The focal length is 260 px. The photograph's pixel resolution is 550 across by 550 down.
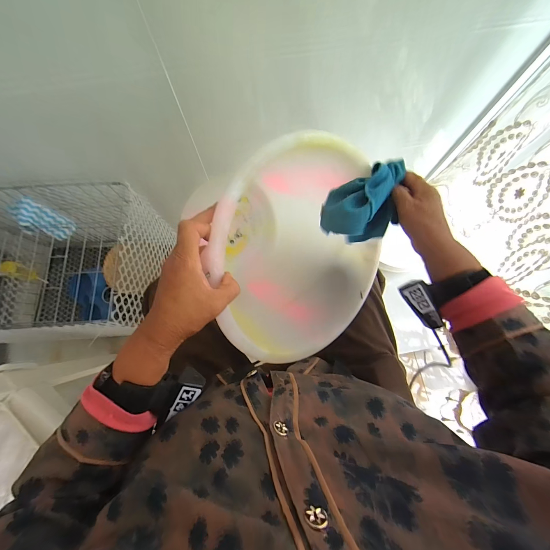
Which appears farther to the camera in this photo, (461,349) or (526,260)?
(526,260)

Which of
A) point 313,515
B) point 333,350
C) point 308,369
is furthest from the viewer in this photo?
point 333,350

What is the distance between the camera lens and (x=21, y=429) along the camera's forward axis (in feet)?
1.510

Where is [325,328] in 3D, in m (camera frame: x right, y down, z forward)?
(0.092, 0.098, 0.466)

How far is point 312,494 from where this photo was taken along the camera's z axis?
176mm

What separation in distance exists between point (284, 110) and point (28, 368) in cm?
112.8

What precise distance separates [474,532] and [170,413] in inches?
10.61

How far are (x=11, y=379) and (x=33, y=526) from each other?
427 mm

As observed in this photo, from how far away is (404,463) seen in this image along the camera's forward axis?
202 millimetres

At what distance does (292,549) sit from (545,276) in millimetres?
634

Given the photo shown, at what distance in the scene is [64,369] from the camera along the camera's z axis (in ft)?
1.887

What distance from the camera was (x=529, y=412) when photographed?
0.798 ft

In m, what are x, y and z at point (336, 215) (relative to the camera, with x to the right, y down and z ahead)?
(0.094, -0.092, 0.391)

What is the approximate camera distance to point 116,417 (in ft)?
0.794

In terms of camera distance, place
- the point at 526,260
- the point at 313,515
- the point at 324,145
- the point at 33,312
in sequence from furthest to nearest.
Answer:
the point at 33,312 > the point at 526,260 > the point at 324,145 > the point at 313,515

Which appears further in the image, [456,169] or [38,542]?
[456,169]

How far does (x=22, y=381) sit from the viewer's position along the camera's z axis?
504mm

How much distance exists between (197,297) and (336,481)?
0.190 metres

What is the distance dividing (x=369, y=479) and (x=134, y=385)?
8.73 inches

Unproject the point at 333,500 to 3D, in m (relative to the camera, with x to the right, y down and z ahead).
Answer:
(0.040, 0.152, 0.173)

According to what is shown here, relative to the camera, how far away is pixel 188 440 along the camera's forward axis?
0.234 meters

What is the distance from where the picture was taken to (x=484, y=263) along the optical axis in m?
0.737

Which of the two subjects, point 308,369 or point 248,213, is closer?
point 308,369
